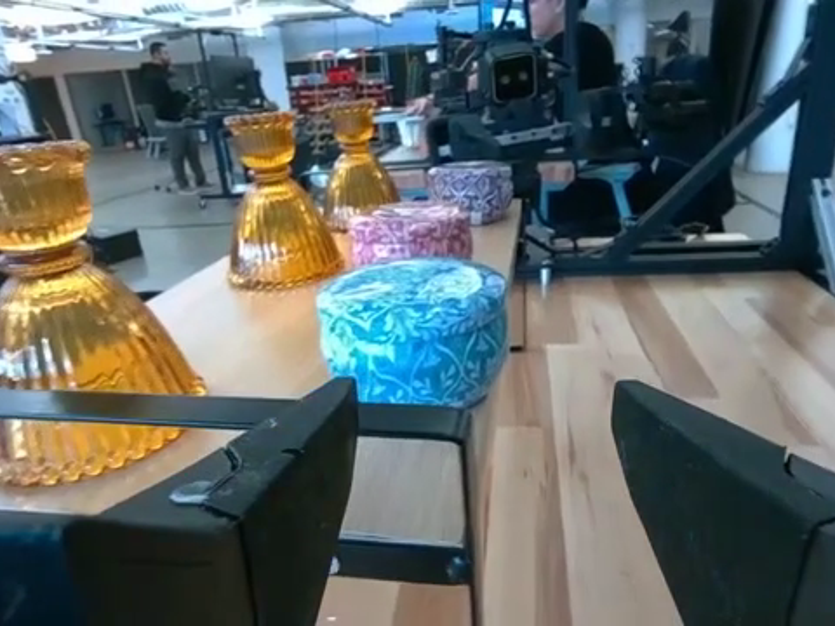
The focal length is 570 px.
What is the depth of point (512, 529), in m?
0.330
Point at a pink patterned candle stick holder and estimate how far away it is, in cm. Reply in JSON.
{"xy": [413, 228], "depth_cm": 26.3}
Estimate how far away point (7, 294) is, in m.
0.167
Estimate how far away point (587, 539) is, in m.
0.317
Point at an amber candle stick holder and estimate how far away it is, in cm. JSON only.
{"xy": [73, 336], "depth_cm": 16.6}
